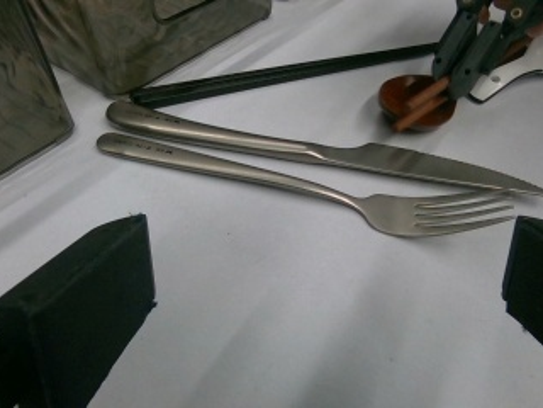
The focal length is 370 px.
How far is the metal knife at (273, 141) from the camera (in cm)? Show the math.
Physical size ~ 22.4 cm
Endpoints: (106, 114), (535, 185)
Apparent size = sqrt((535 - 106)**2 + (185 - 114)**2) = 435 px
Distance from the camera = focal length * physical size / apparent size = 370 * 22.4 / 435 = 19.1 cm
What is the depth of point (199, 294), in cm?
14.1
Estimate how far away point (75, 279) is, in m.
0.063
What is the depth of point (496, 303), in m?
0.155
